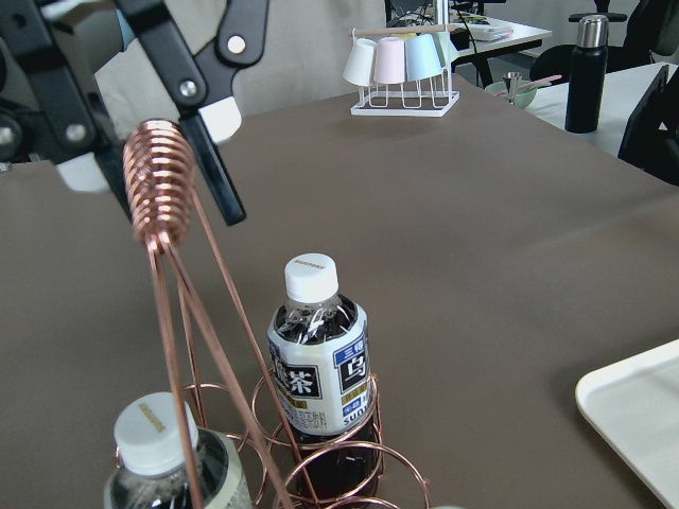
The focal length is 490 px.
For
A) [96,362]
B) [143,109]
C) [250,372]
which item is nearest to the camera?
[250,372]

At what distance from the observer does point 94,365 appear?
22.16 inches

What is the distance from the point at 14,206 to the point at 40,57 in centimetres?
105.6

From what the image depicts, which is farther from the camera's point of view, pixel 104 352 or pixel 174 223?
pixel 104 352

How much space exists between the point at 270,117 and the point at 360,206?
1.915 feet

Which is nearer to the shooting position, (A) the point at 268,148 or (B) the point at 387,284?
(B) the point at 387,284

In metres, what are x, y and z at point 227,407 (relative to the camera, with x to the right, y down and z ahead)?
(-0.111, 0.152, 0.482)

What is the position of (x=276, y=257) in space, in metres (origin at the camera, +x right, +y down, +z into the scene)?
(-0.092, 0.006, 0.698)

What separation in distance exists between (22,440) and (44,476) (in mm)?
63

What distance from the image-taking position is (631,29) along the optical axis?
233.5 centimetres

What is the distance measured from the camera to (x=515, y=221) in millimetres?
686

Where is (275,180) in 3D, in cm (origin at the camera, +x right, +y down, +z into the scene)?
(-12.3, -13.6, 92.1)

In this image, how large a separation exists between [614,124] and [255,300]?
97.9 cm

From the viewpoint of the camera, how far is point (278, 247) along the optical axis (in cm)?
72.0

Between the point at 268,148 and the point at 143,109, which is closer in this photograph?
the point at 268,148

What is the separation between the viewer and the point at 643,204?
2.203 feet

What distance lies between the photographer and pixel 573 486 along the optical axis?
0.369 meters

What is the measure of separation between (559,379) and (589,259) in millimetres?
201

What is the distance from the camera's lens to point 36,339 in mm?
620

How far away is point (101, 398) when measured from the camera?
51.8 centimetres

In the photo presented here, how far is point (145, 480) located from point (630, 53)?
9.263 ft

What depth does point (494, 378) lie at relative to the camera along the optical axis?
46.5 centimetres

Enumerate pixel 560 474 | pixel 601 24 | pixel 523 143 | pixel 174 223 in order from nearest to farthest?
pixel 174 223 → pixel 560 474 → pixel 523 143 → pixel 601 24
